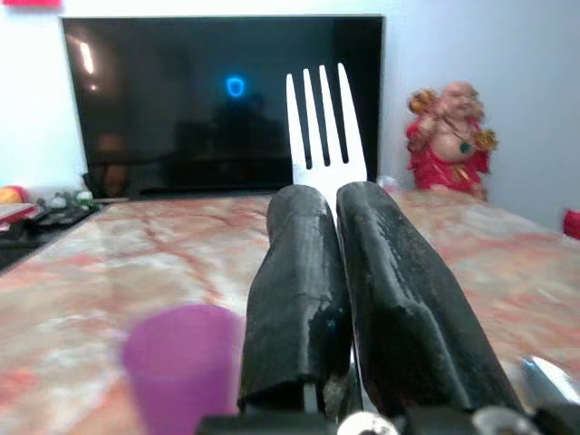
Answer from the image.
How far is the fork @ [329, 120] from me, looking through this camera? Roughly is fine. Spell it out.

Fourteen centimetres.

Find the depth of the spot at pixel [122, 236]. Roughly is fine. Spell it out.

Sixty-two centimetres.

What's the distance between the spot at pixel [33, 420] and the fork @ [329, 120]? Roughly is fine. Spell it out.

Twenty-eight centimetres.

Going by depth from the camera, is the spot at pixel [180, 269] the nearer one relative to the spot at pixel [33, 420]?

No.

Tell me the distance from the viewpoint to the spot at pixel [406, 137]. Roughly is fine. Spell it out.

One hundred six centimetres.

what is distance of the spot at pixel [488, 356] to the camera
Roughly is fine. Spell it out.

Six centimetres.

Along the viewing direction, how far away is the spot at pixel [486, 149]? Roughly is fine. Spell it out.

Ninety-eight centimetres.

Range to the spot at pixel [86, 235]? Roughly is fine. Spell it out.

Sixty-three centimetres.

